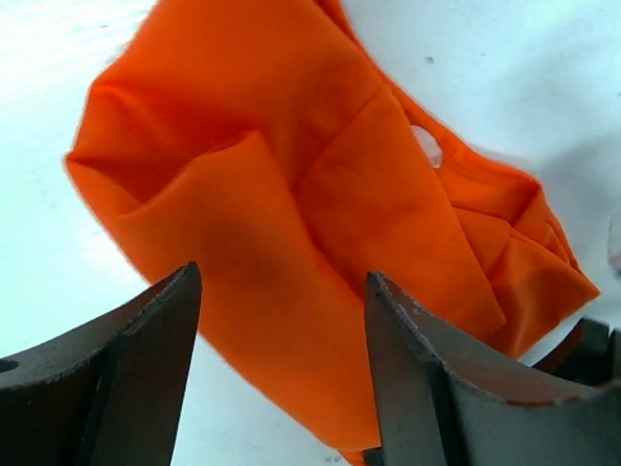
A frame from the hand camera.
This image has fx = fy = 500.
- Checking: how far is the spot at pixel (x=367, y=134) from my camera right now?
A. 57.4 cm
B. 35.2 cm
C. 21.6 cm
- C. 21.6 cm
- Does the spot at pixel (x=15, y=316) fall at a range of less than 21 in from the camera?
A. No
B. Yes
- B. Yes
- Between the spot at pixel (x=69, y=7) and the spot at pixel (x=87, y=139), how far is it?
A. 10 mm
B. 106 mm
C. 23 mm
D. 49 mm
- D. 49 mm
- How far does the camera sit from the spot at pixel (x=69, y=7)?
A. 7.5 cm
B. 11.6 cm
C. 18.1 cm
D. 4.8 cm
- C. 18.1 cm
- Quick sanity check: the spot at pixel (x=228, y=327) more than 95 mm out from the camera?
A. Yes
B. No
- A. Yes
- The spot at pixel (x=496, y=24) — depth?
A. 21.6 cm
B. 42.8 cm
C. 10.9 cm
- A. 21.6 cm
